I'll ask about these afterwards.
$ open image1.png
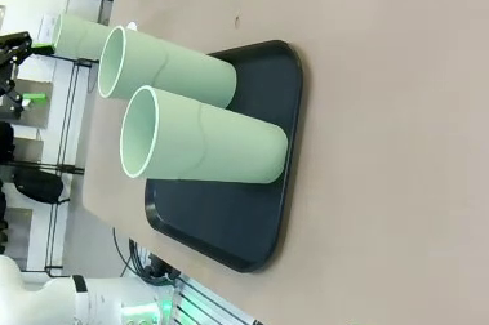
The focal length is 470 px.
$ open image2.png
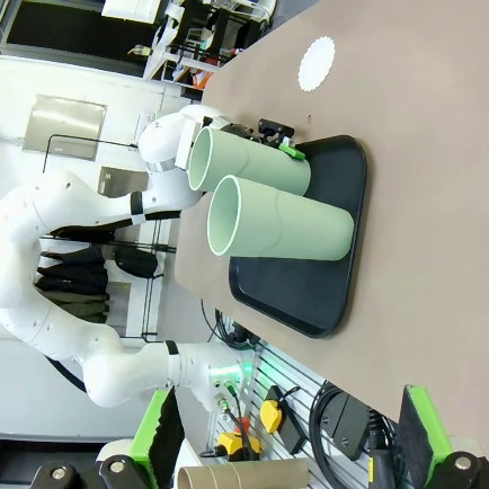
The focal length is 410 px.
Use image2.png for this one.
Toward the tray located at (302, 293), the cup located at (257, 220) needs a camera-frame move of 5.4 centimetres to the right, 7.8 centimetres down and 16.4 centimetres forward.
